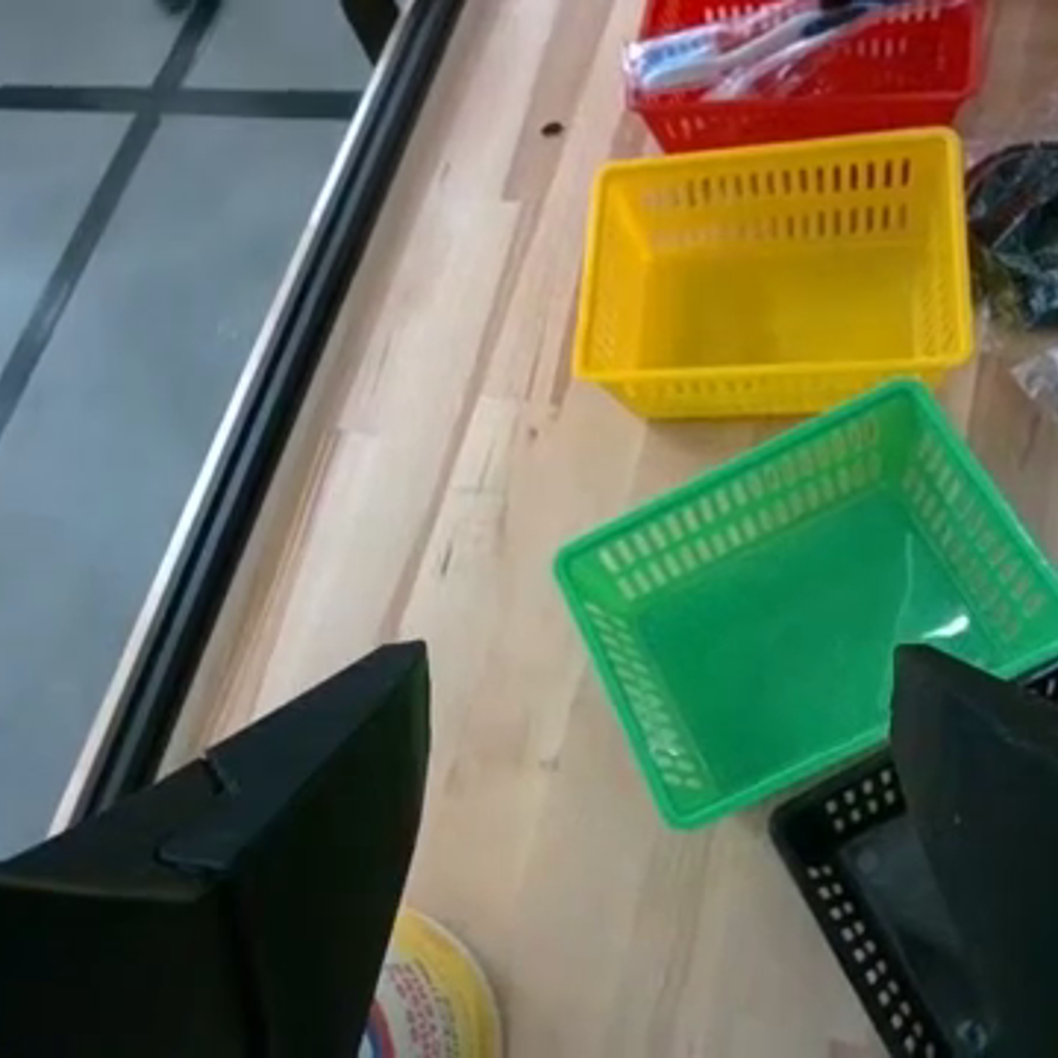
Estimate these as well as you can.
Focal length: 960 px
Operator: What camera-frame translation would place the red basket at pixel (912, 48) exactly where the green basket at pixel (841, 548) is (left/right, up/down, forward/back)?
Robot: Left: 0.055 metres; down: 0.242 metres; back: 0.072 metres.
Operator: Is the yellow basket at pixel (777, 254) narrow enough relative to a 0.08 metres gripper opening? Answer yes or no.
Robot: No.
Operator: So if the green basket at pixel (841, 548) were to go to where the yellow basket at pixel (777, 254) is, what's that move in the camera's left/right, up/down and forward/back?
Robot: Left: 0.014 metres; up: 0.137 metres; forward: 0.058 metres.
